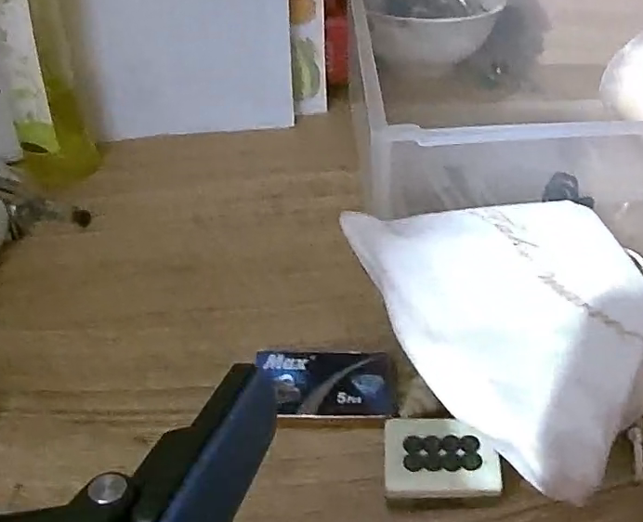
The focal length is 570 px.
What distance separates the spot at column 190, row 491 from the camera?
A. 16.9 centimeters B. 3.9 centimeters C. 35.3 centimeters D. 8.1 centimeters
D. 8.1 centimeters
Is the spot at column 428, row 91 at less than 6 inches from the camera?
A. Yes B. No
B. No
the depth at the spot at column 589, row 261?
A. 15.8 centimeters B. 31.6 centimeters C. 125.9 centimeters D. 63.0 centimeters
A. 15.8 centimeters
